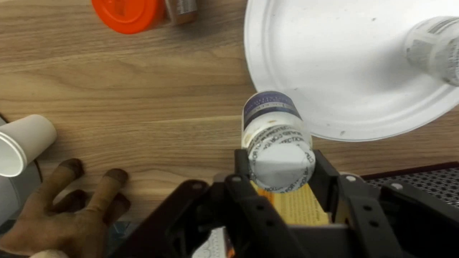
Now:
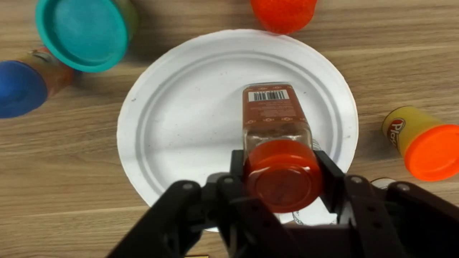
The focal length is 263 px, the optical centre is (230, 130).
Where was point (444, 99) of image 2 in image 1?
out of view
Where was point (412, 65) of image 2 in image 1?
out of view
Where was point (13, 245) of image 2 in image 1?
[135, 155]
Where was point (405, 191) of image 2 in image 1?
on the gripper
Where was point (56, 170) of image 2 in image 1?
[189, 67]
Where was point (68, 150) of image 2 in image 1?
[204, 44]
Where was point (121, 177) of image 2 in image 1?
[248, 77]
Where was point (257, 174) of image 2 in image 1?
moved
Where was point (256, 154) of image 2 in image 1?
moved
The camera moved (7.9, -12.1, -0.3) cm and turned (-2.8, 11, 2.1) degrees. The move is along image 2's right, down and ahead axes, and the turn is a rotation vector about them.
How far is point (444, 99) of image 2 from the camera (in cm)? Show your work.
In image 1: out of view, so can't triangulate
Depth ≈ 24.3 cm
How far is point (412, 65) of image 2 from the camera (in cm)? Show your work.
In image 1: out of view, so can't triangulate
Depth ≈ 22.7 cm
